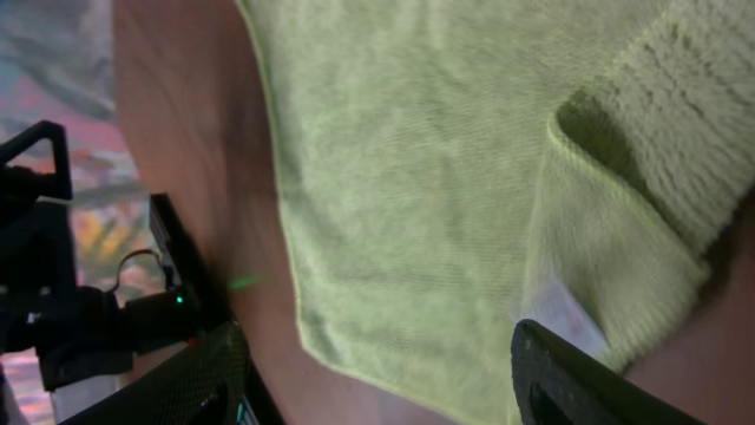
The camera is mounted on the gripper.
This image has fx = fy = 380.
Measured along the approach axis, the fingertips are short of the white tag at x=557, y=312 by 1.8 inches.
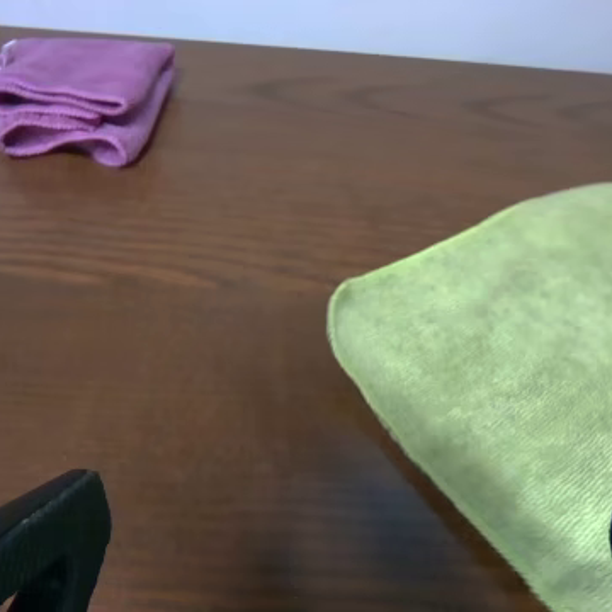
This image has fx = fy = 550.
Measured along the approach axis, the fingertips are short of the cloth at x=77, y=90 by 12.6 inches.
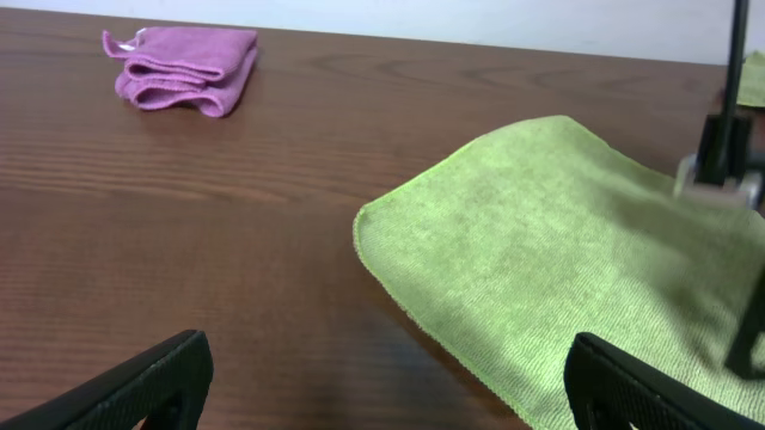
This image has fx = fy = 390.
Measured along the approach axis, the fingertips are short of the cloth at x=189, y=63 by 12.6 inches.
